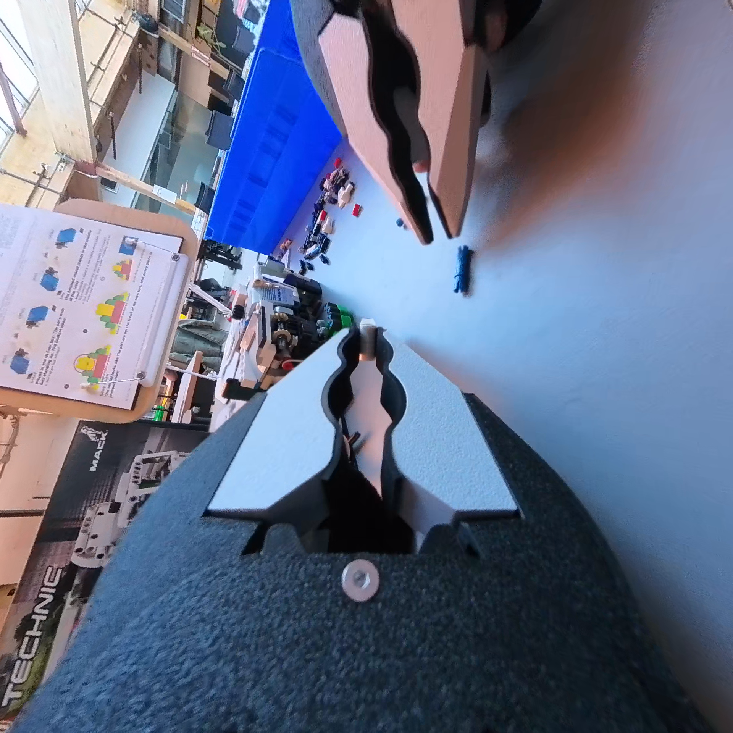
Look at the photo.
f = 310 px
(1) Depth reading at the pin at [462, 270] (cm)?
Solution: 14.9cm
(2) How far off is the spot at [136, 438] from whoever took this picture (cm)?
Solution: 46.2cm
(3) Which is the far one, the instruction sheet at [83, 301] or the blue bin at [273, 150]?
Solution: The instruction sheet
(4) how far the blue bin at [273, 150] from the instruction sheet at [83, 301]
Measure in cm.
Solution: 38.3cm
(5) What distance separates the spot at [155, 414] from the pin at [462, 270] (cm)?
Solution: 236.4cm
